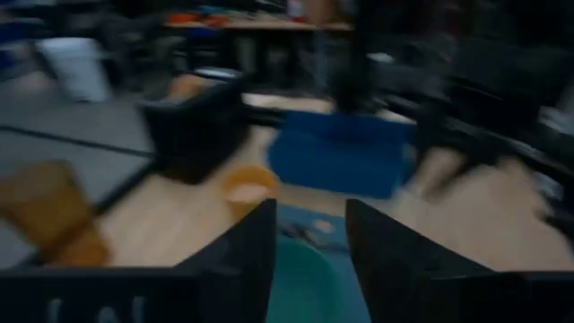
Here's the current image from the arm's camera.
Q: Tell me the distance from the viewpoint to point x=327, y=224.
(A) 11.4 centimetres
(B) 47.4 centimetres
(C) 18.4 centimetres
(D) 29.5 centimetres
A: B
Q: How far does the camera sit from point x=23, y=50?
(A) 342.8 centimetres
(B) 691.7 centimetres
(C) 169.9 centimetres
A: A
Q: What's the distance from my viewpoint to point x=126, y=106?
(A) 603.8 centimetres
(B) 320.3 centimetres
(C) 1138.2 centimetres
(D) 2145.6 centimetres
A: B
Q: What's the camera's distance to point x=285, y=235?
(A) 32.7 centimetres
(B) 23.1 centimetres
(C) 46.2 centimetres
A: C
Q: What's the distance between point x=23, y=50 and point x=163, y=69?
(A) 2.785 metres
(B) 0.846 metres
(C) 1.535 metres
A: C
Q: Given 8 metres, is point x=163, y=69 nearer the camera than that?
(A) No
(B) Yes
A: B
